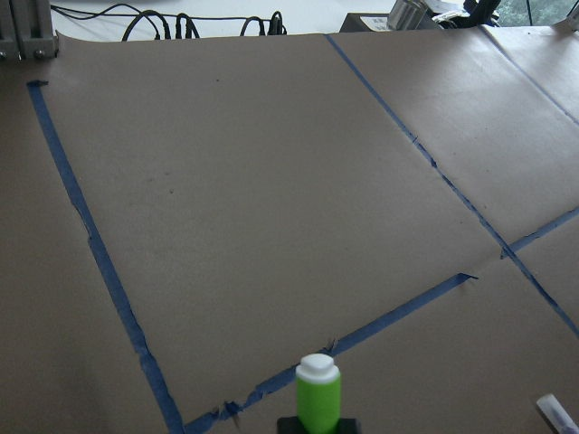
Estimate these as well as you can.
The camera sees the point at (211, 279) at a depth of 0.34m.
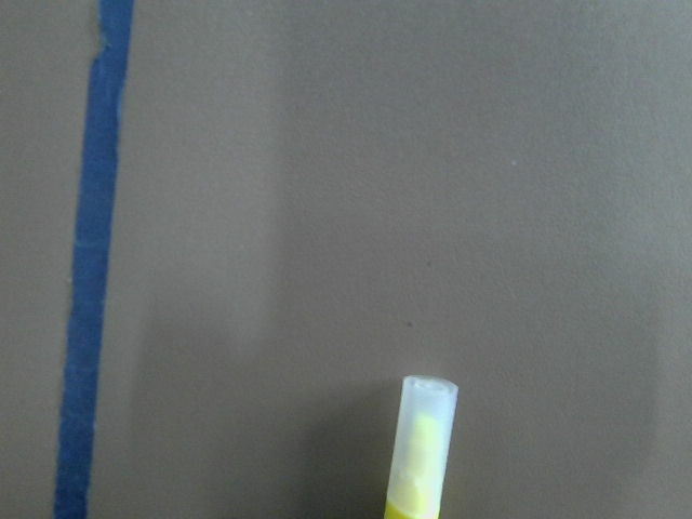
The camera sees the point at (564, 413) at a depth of 0.15m.
